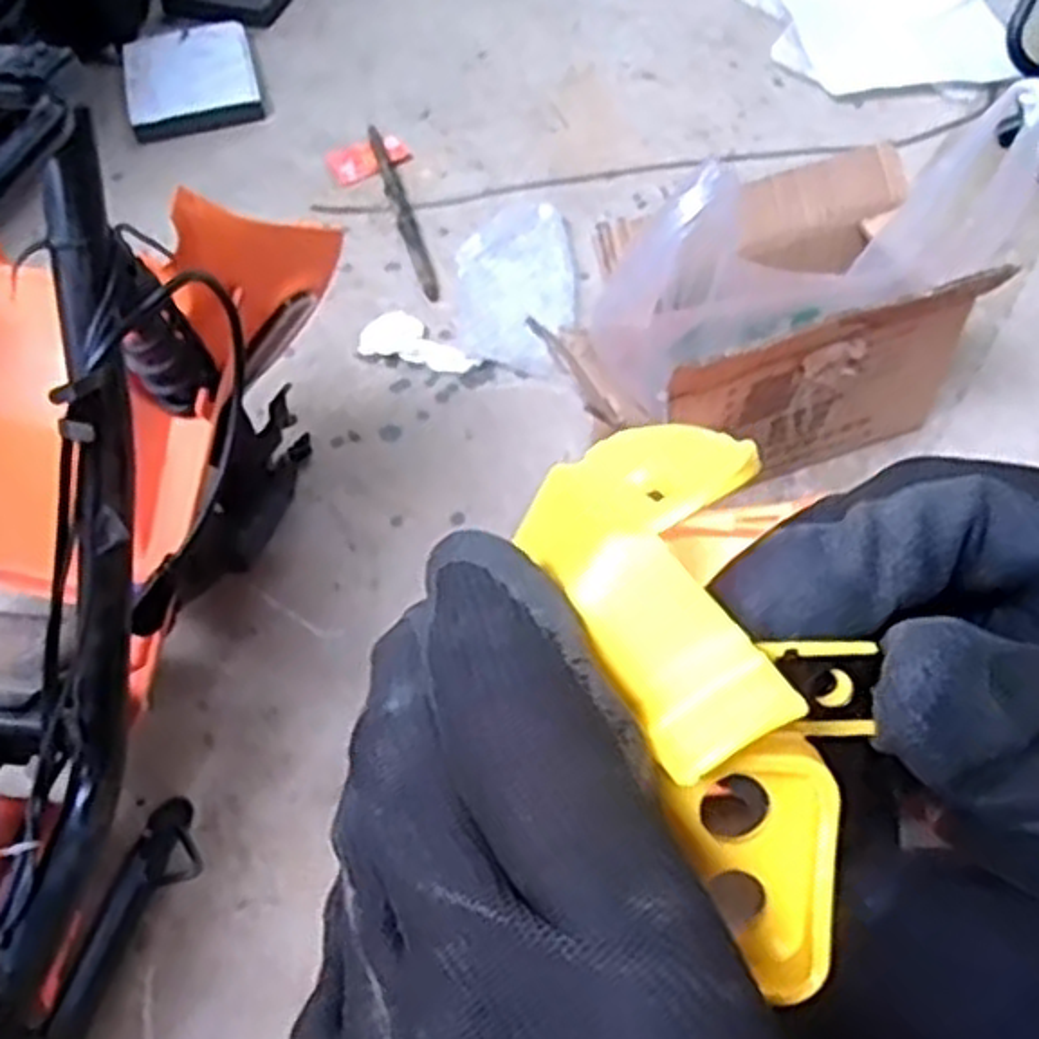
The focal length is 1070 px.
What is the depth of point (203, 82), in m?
1.32
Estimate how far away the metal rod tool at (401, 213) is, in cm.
117.4
